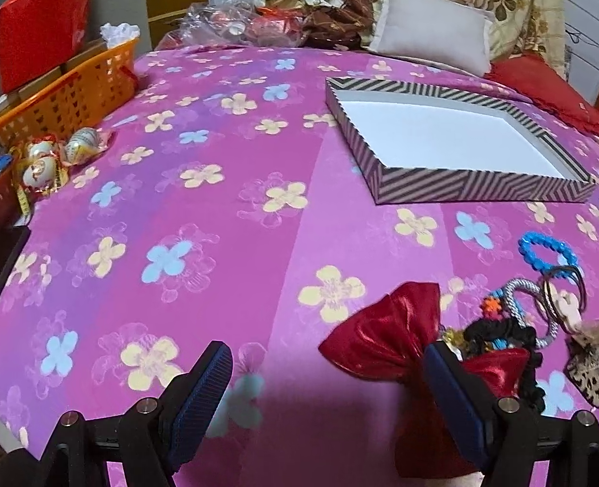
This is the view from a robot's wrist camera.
Question: What's the distance from my viewpoint to the spot at pixel (213, 28)? Measure in millimetres. Reply in plain English.
Answer: The distance between the lens and the spot at pixel (213, 28) is 712 mm.

Question: Report the depth value at the spot at pixel (96, 347). Measure in millimetres. Reply in plain English.
Answer: Seen from the camera, the spot at pixel (96, 347) lies at a depth of 153 mm.

Question: Pick the farther one: the spot at pixel (572, 274) or the spot at pixel (395, 56). Reply in plain English.
Answer: Between the spot at pixel (572, 274) and the spot at pixel (395, 56), the more distant from the lens is the spot at pixel (395, 56).

Question: Please give distance of the spot at pixel (395, 56) from the spot at pixel (96, 347). Measure in millimetres. Reply in plain English.
Answer: The spot at pixel (395, 56) and the spot at pixel (96, 347) are 977 mm apart.

